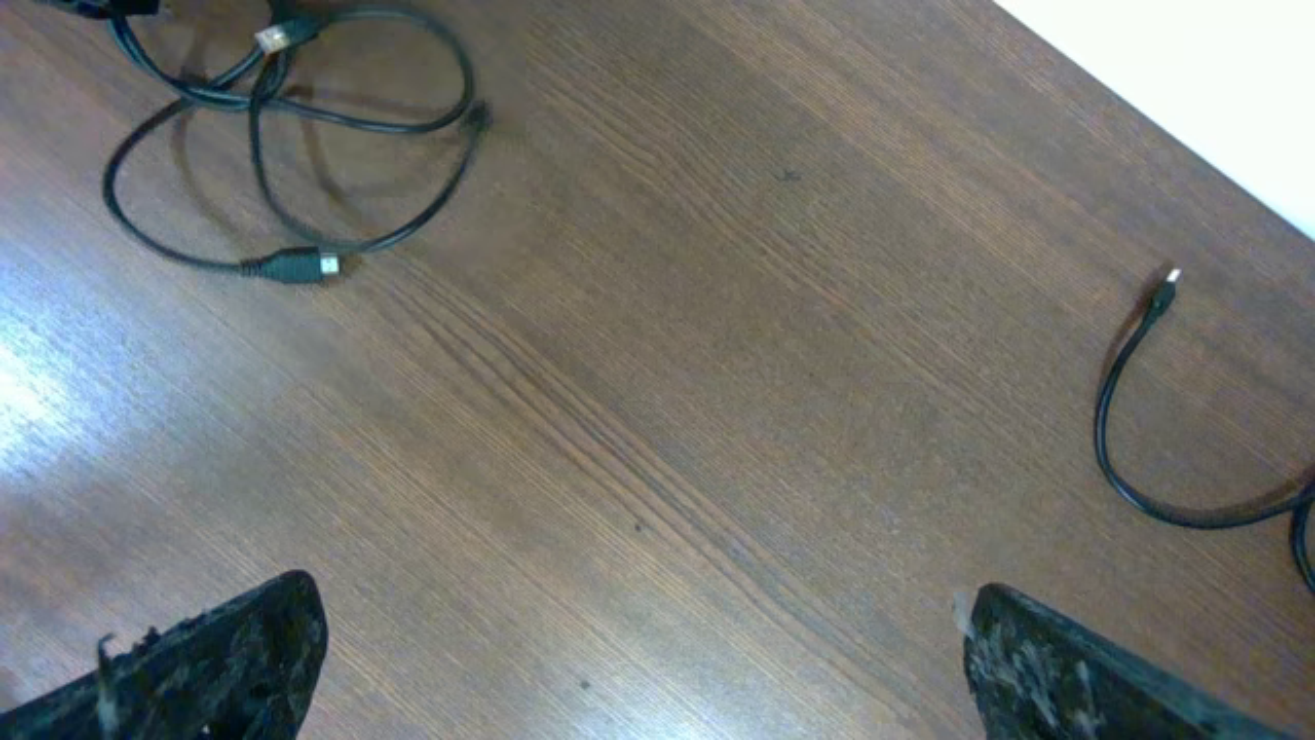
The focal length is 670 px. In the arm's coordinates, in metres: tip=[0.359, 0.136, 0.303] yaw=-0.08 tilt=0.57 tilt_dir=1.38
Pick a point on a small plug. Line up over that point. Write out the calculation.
Small plug: pixel (298, 266)
Spot straight below the gripper: (617, 498)
Gap right in the picture ≈ -0.198 m
Gap up in the picture ≈ 0.139 m
Picture right, in the arm's axes = (cos(yaw), sin(yaw)) = (cos(-0.08), sin(-0.08)) = (0.997, -0.080)
Picture up, in the arm's axes = (-sin(yaw), cos(yaw)) = (0.080, 0.997)
Move = gap right * picture right + gap up * picture up = -0.198 * (0.997, -0.080) + 0.139 * (0.080, 0.997) = (-0.186, 0.154) m
New position = tip + move = (0.359, 0.136) + (-0.186, 0.154) = (0.173, 0.290) m
Distance to move = sqrt((-0.186)^2 + 0.154^2) = 0.241 m
Already lined up (within 0.02 m)? 0.241 >= 0.02, so no
